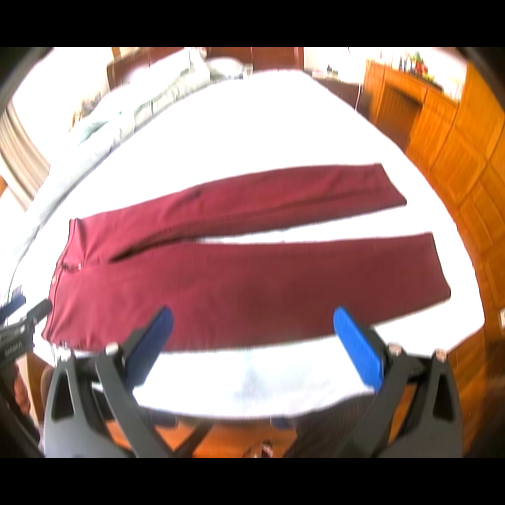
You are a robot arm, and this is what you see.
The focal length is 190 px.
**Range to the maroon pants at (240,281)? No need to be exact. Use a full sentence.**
The maroon pants at (240,281) are at a depth of 28 cm.

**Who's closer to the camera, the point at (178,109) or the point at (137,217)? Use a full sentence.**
Looking at the point at (178,109) and the point at (137,217), what sits nearer the lens is the point at (137,217).

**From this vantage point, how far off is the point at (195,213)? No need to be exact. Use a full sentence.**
The camera sees the point at (195,213) at a depth of 35 cm.

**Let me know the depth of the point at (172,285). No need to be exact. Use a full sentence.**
The point at (172,285) lies at roughly 29 cm from the camera.

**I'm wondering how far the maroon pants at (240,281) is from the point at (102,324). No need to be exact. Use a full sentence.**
The vector from the point at (102,324) to the maroon pants at (240,281) has a length of 29 cm.

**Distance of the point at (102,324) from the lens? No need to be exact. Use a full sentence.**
In this image, the depth of the point at (102,324) is roughly 27 cm.

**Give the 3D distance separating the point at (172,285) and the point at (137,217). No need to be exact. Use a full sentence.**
The direct distance between the point at (172,285) and the point at (137,217) works out to 21 cm.

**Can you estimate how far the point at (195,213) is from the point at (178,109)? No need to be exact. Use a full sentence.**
Measured in 3D, the distance from the point at (178,109) to the point at (195,213) is 87 cm.

